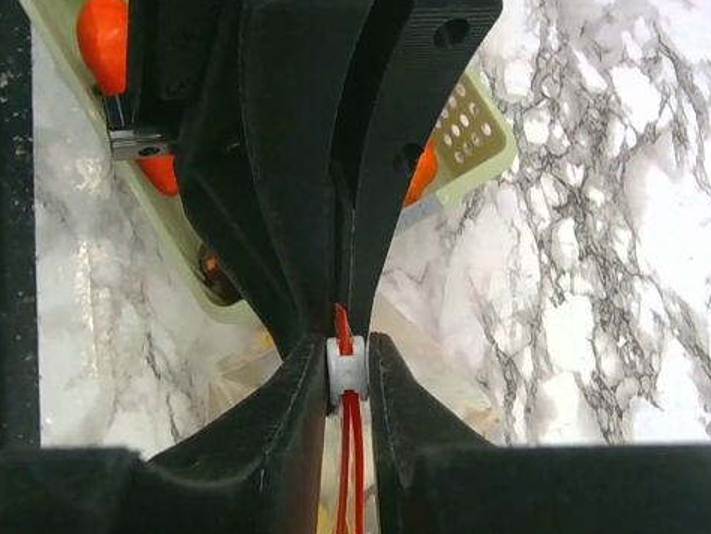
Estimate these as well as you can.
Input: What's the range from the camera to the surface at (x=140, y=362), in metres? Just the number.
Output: 0.376
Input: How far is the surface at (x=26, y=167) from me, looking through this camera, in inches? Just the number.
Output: 15.4
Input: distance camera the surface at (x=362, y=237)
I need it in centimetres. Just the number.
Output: 14.6
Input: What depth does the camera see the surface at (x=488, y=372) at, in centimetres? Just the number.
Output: 40.8
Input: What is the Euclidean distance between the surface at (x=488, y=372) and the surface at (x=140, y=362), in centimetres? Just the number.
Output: 23.2
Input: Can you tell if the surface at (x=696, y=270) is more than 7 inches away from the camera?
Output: Yes
